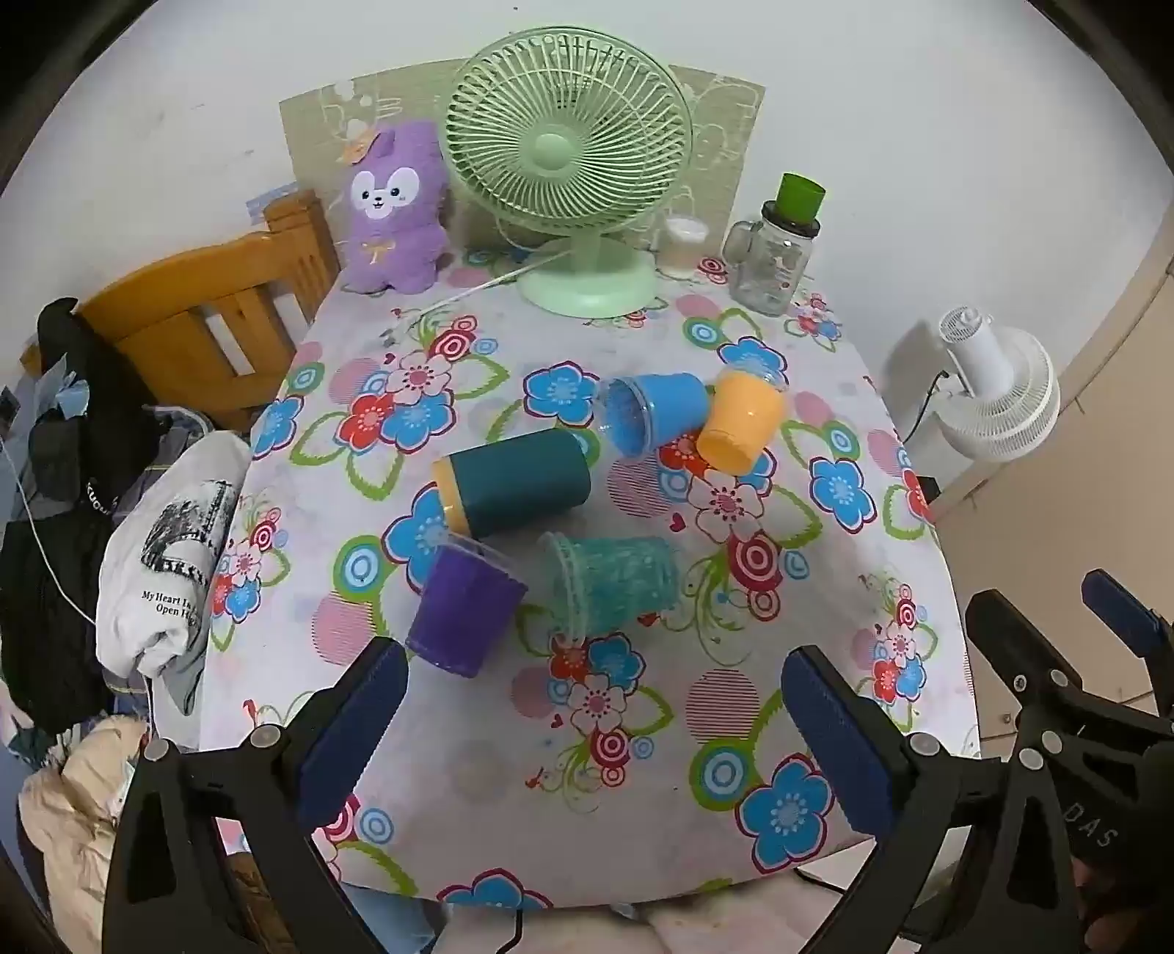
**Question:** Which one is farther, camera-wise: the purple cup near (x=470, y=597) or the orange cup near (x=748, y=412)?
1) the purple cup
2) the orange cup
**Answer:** 2) the orange cup

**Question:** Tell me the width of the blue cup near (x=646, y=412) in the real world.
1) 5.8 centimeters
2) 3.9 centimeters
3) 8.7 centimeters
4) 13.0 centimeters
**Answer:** 1) 5.8 centimeters

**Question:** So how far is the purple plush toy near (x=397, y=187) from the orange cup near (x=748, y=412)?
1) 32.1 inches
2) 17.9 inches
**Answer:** 2) 17.9 inches

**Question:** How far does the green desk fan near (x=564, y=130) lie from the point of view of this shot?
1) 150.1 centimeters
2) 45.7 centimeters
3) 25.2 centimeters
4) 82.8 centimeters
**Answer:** 3) 25.2 centimeters

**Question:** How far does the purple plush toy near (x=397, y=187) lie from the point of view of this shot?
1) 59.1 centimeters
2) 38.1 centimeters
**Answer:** 2) 38.1 centimeters

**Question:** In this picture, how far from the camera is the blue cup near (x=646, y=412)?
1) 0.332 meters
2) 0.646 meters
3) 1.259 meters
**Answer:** 1) 0.332 meters

